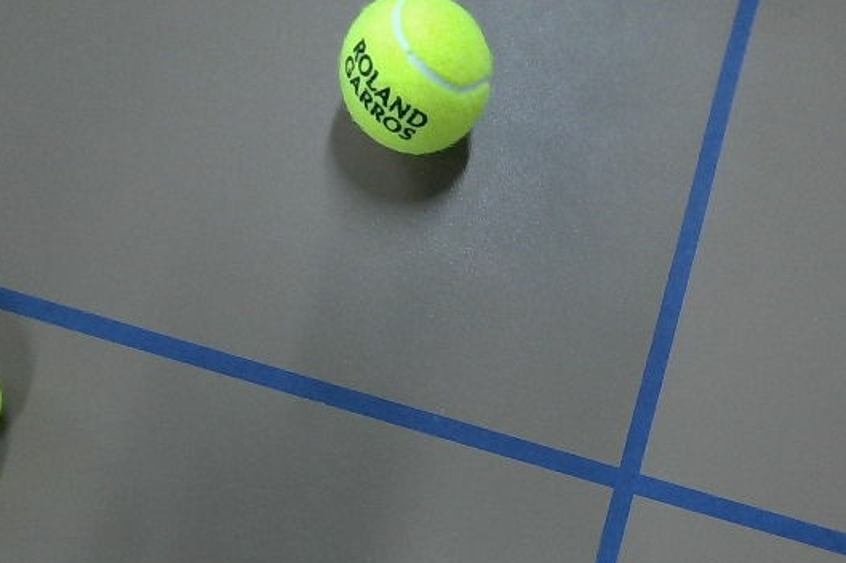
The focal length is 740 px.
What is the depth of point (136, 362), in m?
0.345
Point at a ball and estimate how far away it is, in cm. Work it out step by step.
Location: (416, 59)
Edge pixels: (339, 75), (490, 75)
Span in the image = 490 - 339 = 151 px
Actual span: about 6.5 cm
Distance from the camera = focal length * actual span / span in the image = 740 * 6.5 / 151 = 31.9 cm
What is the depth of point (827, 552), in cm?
35.7
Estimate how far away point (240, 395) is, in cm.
34.7
